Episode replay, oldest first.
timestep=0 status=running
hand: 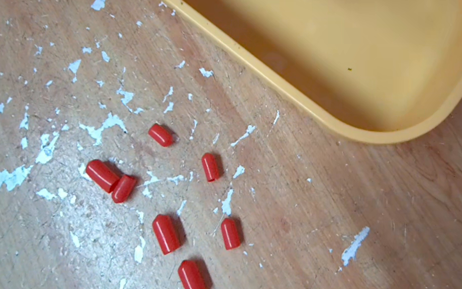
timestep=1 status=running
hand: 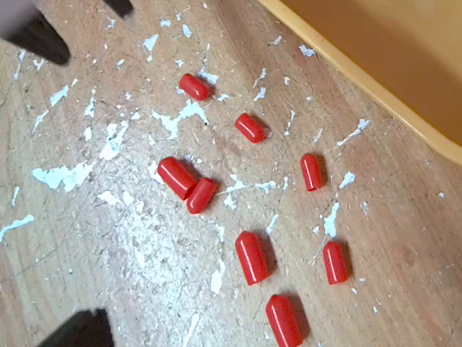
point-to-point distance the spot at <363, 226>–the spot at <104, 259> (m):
0.14
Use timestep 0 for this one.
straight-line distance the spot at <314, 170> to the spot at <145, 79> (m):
0.14
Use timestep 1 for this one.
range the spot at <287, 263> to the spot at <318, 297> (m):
0.02
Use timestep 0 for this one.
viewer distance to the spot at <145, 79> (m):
0.27
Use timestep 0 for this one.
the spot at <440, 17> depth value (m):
0.23
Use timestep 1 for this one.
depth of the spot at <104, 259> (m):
0.27
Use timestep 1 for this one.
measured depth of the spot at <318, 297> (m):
0.23
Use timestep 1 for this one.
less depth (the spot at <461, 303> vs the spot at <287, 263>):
spot at <461, 303>
